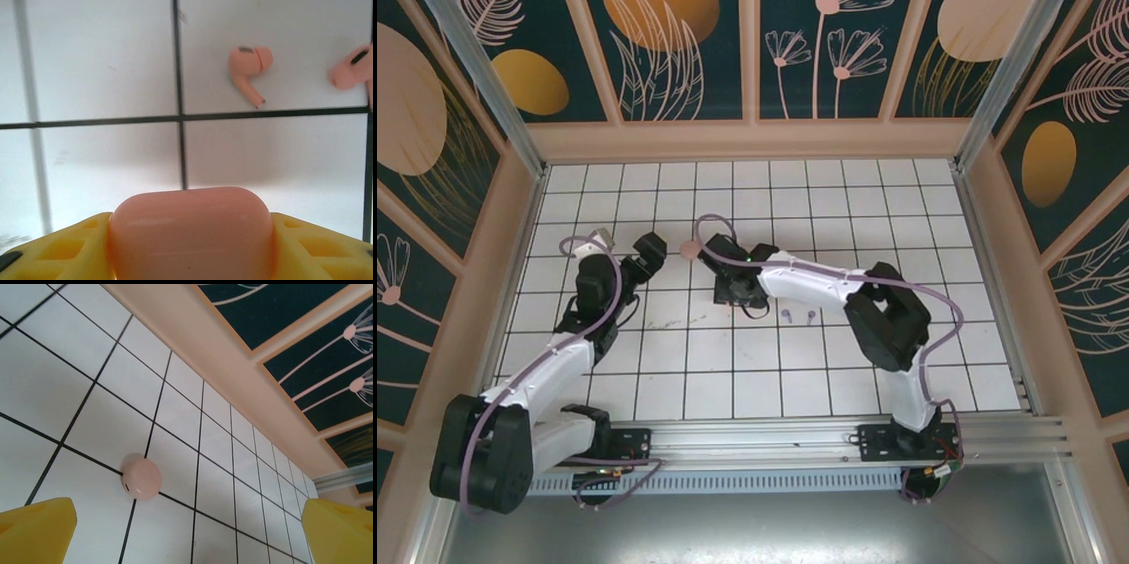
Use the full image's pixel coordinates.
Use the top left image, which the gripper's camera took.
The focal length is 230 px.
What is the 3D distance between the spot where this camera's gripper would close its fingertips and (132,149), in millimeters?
67

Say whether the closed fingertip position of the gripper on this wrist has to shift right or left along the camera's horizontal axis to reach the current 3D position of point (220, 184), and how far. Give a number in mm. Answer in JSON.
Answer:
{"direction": "right", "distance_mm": 18}

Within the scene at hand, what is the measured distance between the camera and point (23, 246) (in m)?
0.067

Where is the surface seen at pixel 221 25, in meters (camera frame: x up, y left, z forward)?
(0.063, -0.019, 0.124)

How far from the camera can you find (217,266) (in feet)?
0.255

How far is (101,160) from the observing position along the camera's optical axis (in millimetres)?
146

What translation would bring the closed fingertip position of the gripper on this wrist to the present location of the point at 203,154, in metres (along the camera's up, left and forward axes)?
(0.028, -0.008, 0.041)

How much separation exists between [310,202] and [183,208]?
0.086 metres

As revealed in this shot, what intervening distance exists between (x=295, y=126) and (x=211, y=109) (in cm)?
4.7

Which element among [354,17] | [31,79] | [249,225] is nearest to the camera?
[249,225]

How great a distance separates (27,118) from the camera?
0.152m

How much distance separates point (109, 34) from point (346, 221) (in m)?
0.171

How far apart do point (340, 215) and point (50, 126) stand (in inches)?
7.18

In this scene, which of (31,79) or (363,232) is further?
(31,79)

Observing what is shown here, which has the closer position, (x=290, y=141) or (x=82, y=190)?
(x=290, y=141)

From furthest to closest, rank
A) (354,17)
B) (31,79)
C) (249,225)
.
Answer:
1. (31,79)
2. (354,17)
3. (249,225)

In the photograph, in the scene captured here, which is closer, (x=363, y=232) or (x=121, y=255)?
(x=121, y=255)

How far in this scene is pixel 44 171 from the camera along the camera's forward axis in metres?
0.155

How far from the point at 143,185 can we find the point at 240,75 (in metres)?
0.086

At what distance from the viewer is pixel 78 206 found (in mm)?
153

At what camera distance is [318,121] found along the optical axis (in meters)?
0.121

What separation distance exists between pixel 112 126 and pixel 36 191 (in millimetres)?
75

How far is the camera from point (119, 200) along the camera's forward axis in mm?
148

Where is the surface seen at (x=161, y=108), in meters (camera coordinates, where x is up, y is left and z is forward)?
(0.020, 0.015, 0.135)

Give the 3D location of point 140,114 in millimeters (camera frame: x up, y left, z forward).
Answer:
(17, 28, 138)

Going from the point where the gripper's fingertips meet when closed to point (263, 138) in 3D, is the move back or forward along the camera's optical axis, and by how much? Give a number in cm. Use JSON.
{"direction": "forward", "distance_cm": 3.4}

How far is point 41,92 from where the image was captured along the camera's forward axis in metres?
0.148
